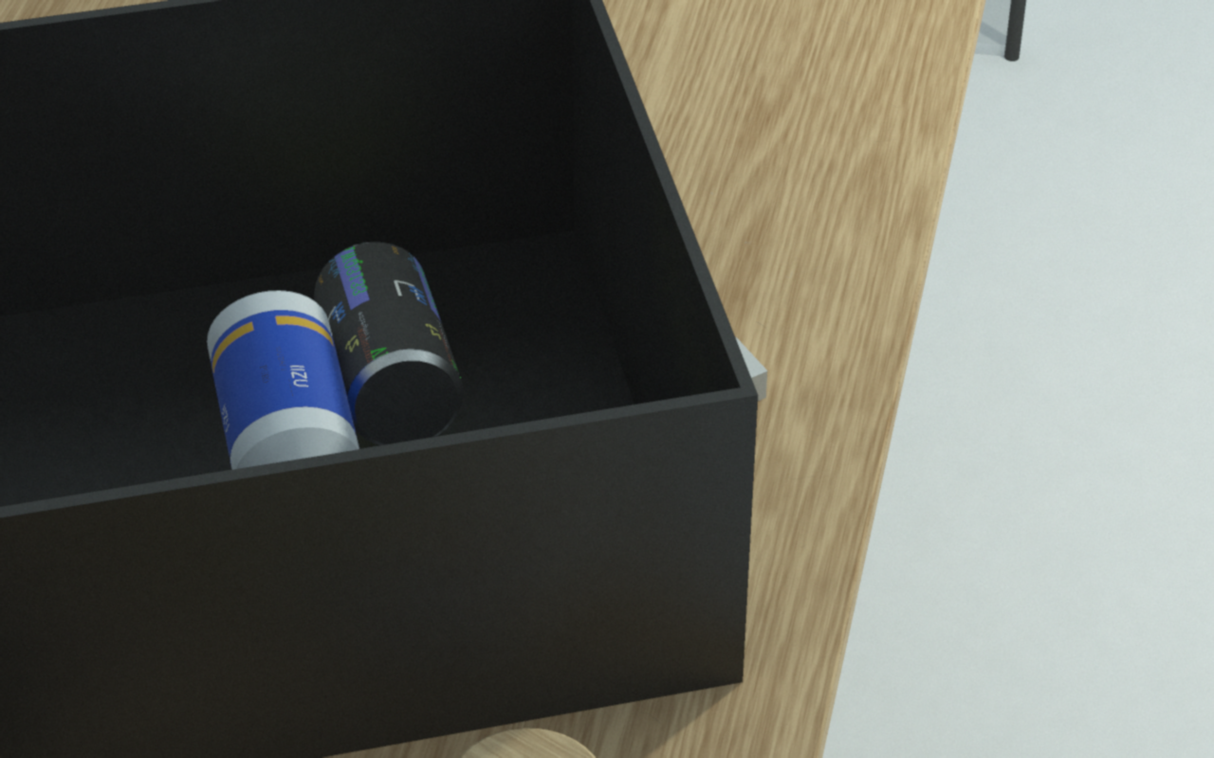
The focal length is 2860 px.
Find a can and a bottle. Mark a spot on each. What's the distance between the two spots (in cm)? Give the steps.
Can: at (389, 344), depth: about 157.7 cm
Bottle: at (279, 381), depth: about 153.9 cm
Difference in the image plane: about 6.0 cm
Depth difference = 157.7 - 153.9 = 3.8 cm
Distance = sqrt(difference in the image plane^2 + depth difference^2) = sqrt(6.0^2 + 3.8^2) = 7.1 cm
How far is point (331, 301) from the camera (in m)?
1.637
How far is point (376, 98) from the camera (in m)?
1.744
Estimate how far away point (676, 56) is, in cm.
199.5
